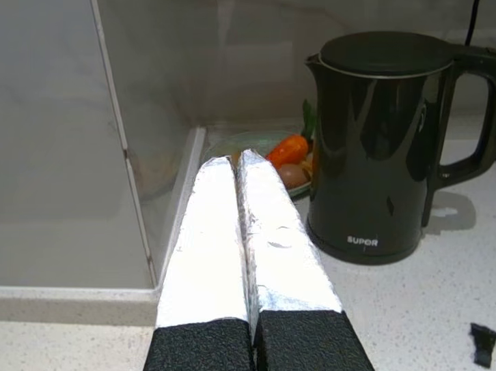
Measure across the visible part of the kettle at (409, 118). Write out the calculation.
Actual size ≈ 25.2 cm
Edge pixels: (409, 32), (411, 253)
Size in pixels = √((411 − 409)² + (253 − 32)²) = 221 px
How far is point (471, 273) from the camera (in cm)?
50.7
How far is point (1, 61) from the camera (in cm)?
34.7
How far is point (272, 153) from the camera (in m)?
0.692
